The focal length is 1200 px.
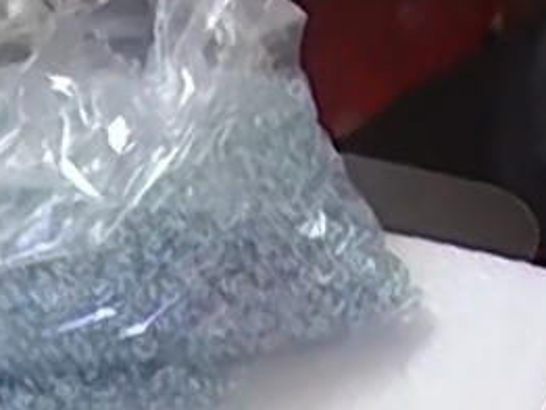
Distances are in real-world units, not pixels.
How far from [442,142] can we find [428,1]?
0.687 ft

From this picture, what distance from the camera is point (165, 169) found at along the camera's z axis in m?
0.36

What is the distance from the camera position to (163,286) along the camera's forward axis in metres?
0.37

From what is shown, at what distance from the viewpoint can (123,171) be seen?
0.36 meters

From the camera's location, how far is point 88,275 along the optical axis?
0.36 meters

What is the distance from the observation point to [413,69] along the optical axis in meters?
1.15

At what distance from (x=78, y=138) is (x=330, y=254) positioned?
88mm

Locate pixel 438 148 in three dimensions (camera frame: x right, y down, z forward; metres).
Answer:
(0.120, -0.041, 0.887)

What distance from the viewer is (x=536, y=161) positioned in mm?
833

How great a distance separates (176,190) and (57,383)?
0.07m

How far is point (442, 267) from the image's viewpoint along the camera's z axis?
1.394 feet

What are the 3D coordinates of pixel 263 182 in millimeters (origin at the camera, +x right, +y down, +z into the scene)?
(-3, -7, 381)

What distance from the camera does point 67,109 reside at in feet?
1.18

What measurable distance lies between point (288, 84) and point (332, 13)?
0.78 metres

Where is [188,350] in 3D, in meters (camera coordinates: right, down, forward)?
(-0.027, 0.046, 0.380)

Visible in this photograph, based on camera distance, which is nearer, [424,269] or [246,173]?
[246,173]

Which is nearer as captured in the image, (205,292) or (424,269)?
(205,292)

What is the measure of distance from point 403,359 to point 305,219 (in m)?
0.06

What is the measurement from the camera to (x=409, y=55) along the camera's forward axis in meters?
1.13
